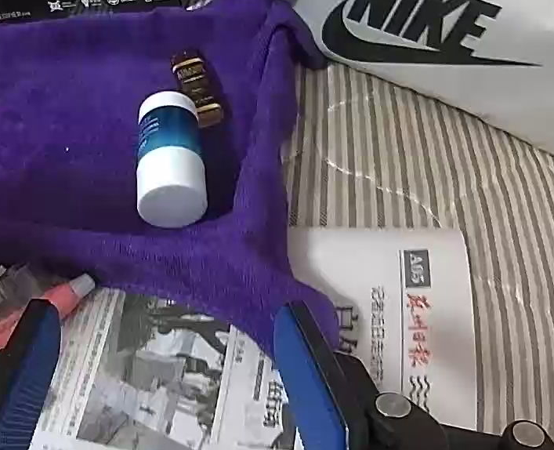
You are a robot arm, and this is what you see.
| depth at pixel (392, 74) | 12.1 in. |
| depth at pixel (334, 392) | 3.4 in. |
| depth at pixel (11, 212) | 10.4 in. |
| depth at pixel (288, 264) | 9.3 in. |
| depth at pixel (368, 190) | 10.7 in. |
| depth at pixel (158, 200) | 9.2 in. |
